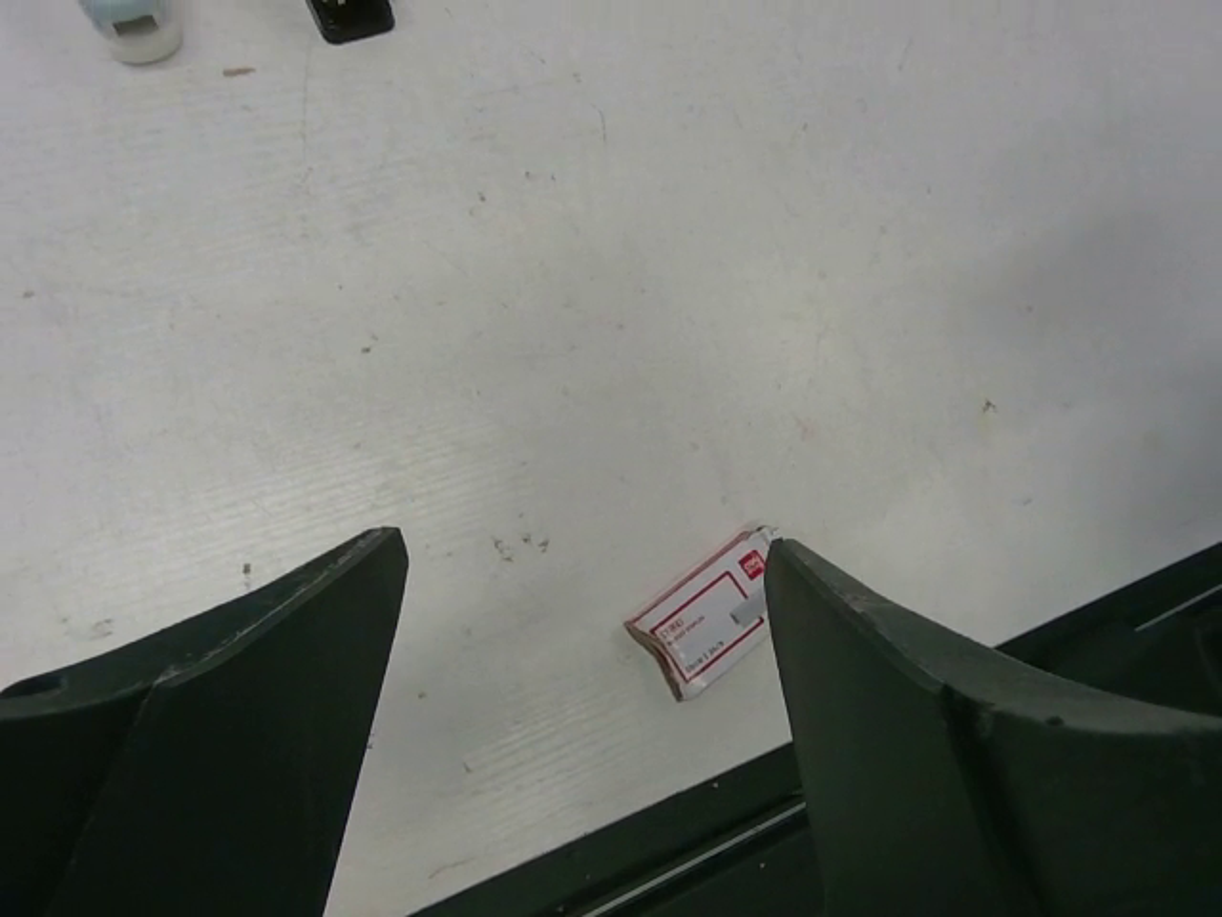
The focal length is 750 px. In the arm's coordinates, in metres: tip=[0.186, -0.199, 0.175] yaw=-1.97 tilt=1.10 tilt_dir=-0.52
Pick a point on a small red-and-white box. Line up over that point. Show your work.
Small red-and-white box: pixel (707, 621)
Where the gripper would land: (504, 587)
Offset right in the picture ~ 0.082 m
Offset up in the picture ~ -0.012 m
Picture right, in the arm's axes = (cos(yaw), sin(yaw)) = (cos(-1.97), sin(-1.97)) = (-0.389, -0.921)
Picture up, in the arm's axes = (-sin(yaw), cos(yaw)) = (0.921, -0.389)
Move = offset right * picture right + offset up * picture up = 0.082 * (-0.389, -0.921) + (-0.012) * (0.921, -0.389) = (-0.043, -0.071) m
New position = tip + move = (0.186, -0.199) + (-0.043, -0.071) = (0.143, -0.270) m
Length of the move = sqrt((-0.043)**2 + (-0.071)**2) = 0.083 m
Lined up before the move (within 0.02 m)? 0.083 >= 0.02, so no
